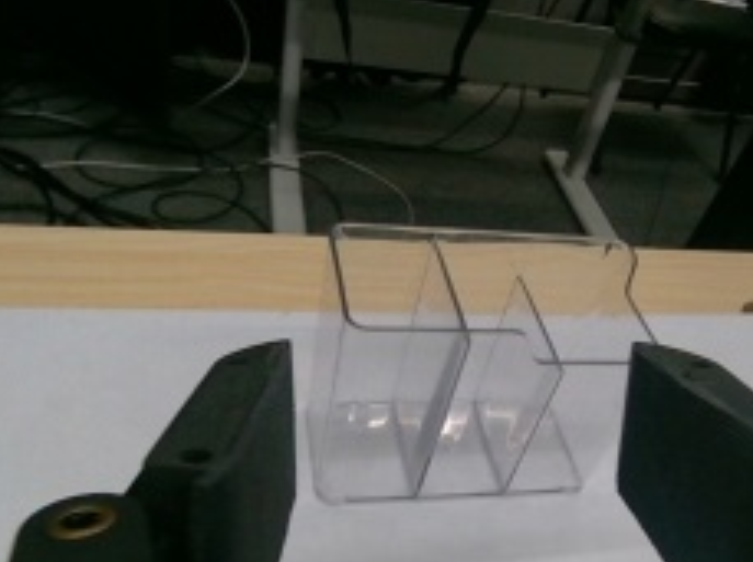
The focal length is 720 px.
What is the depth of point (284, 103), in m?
1.499
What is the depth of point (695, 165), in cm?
205.4
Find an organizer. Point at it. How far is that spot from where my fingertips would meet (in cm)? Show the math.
Where the fingertips would meet: at (475, 438), depth ≈ 11.4 cm
Organizer: at (415, 359), depth ≈ 27.0 cm
Ahead = object depth − fingertip depth = 27.0 − 11.4 = 15.6 cm
Right of the fingertips ≈ -0.9 cm
Down from the fingertips ≈ -1.9 cm
Total distance = √(ahead² + right² + down²) = √(15.6² + (-0.9)² + (-1.9)²) = 15.7 cm
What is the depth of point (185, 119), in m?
1.667
